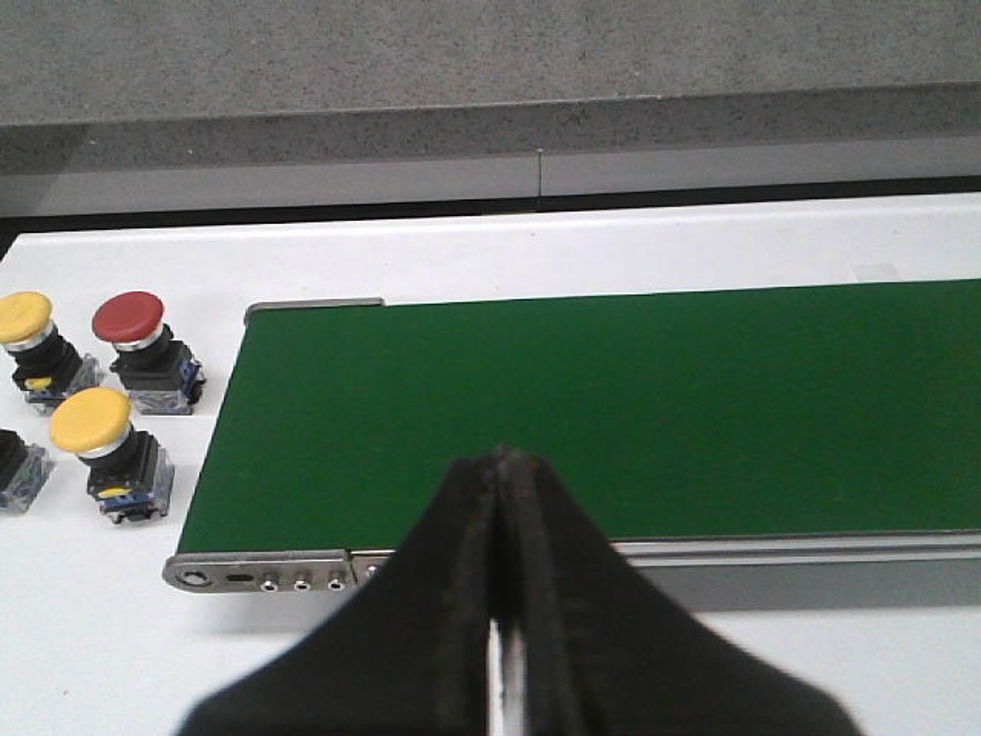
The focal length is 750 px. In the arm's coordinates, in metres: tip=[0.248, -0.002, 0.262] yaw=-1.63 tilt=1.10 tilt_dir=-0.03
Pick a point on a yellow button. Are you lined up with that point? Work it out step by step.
Yellow button: at (89, 420)
Where the gripper would land if lowered straight down: below the image
Gap right in the image ≈ -0.196 m
Gap up in the image ≈ 0.163 m
Image right, in the arm's axes = (cos(yaw), sin(yaw)) = (cos(-1.63), sin(-1.63)) = (-0.059, -0.998)
Image up, in the arm's axes = (-sin(yaw), cos(yaw)) = (0.998, -0.059)
Move = gap right × image right + gap up × image up = -0.196 × (-0.059, -0.998) + 0.163 × (0.998, -0.059) = (0.174, 0.186) m
New position = tip + move = (0.248, -0.002) + (0.174, 0.186) = (0.422, 0.184) m
Length of the move = √(0.174² + 0.186²) = 0.255 m
Lined up (within 0.02 m)? 0.255 ≥ 0.02, so no
